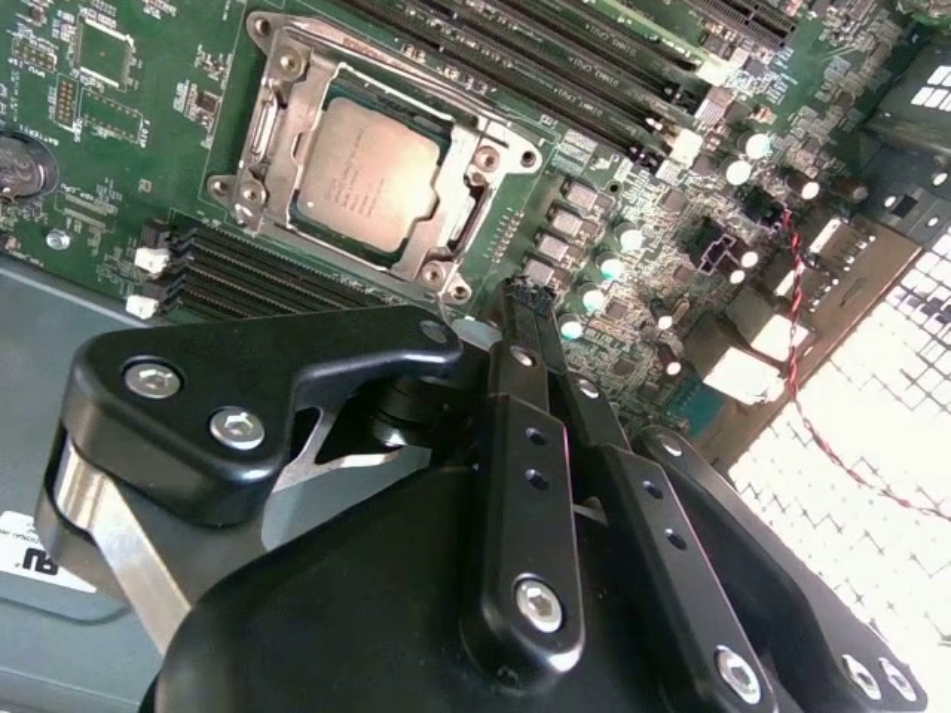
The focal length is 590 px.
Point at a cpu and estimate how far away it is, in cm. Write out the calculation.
Pixel: (369, 177)
Edges: (310, 152), (434, 205)
Size in pixels = sqrt((434 - 310)^2 + (205 - 152)^2) = 135 px
True size ≈ 4.5 cm
Depth = focal length * true size / size in pixels = 590 * 4.5 / 135 = 19.7 cm
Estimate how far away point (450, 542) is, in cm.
7.6
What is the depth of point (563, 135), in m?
0.198
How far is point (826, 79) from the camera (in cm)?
18.7
